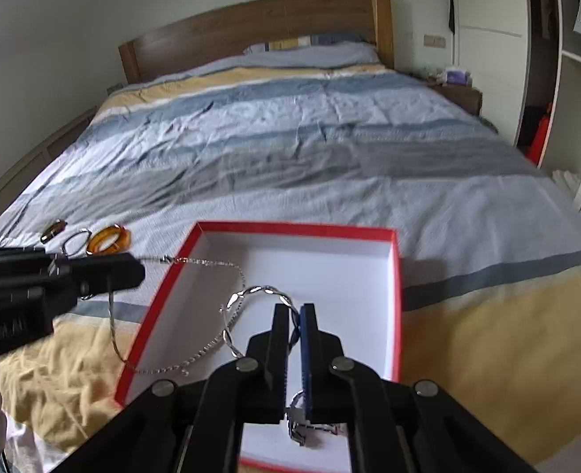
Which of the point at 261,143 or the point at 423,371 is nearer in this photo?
the point at 423,371

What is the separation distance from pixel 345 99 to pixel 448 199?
53.6 centimetres

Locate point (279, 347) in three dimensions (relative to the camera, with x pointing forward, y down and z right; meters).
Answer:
(0.089, 0.039, -0.004)

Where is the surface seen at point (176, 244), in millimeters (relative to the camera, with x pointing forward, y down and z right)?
(327, 10, -146)

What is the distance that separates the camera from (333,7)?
3.960 ft

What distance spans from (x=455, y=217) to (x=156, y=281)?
361mm

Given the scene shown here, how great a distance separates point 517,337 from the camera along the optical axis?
0.532 feet

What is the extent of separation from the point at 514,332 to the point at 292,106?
2.351 ft

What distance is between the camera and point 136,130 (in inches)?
31.79

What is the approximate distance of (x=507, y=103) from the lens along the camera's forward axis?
0.959 metres

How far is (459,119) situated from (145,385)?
0.768m

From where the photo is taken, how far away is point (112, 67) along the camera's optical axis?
1452 mm

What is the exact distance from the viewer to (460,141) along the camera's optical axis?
0.443 meters

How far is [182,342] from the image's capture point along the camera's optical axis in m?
0.225

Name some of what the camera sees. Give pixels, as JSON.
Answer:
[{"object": "twisted silver bracelet", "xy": [254, 294]}]

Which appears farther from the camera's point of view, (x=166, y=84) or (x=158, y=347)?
(x=166, y=84)

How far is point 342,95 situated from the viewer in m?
0.754

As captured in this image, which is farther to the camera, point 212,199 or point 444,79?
point 444,79
